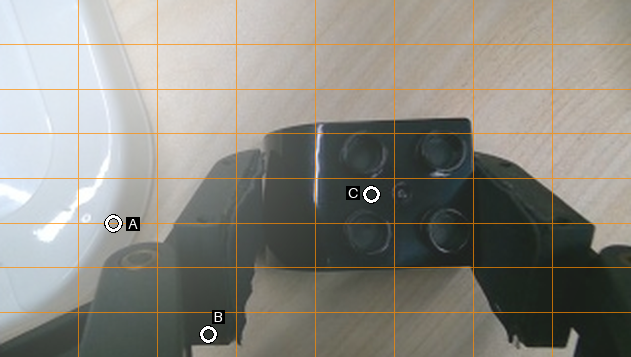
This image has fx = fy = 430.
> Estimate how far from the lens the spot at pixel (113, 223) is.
10.3 cm
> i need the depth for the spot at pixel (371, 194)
8.2 cm
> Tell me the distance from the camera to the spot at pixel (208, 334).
7.3 cm
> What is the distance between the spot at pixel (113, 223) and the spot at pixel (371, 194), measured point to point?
6.3 cm
